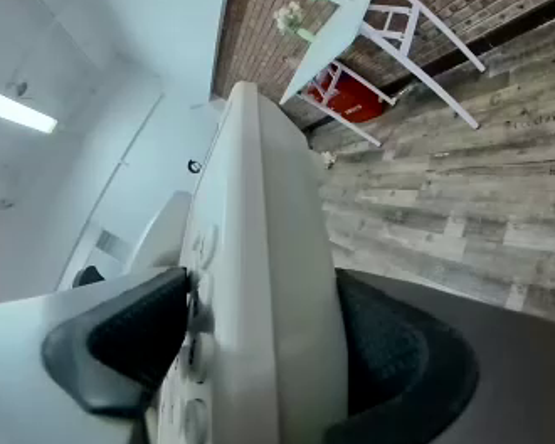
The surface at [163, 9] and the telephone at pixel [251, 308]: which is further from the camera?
The surface at [163, 9] is further away.

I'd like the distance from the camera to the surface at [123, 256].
Roughly 356 cm.

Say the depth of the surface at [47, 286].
318 cm from the camera.

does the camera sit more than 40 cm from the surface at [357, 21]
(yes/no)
yes

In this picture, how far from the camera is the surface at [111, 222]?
The camera is 338 cm from the surface at [111, 222].

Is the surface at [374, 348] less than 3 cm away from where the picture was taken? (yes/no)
no

